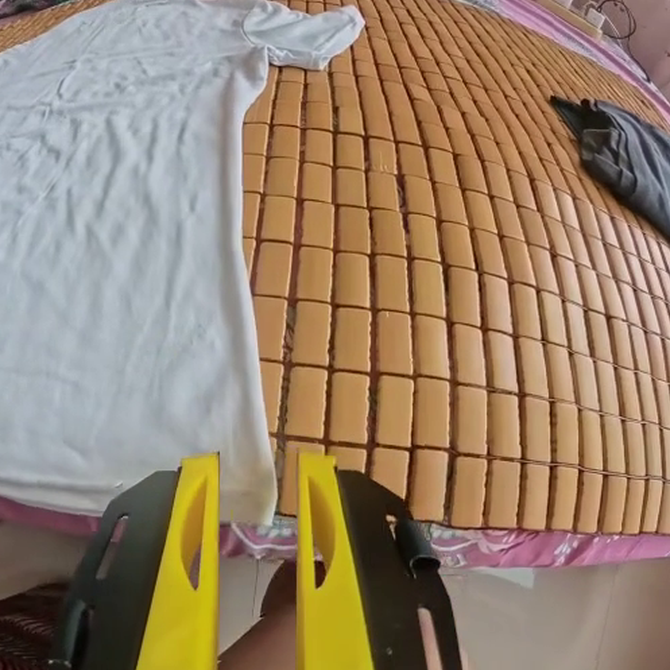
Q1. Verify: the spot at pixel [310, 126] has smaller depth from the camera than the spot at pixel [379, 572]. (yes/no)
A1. no

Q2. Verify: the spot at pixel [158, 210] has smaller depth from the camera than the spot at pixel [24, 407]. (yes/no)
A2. no

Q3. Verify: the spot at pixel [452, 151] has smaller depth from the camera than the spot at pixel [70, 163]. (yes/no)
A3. no

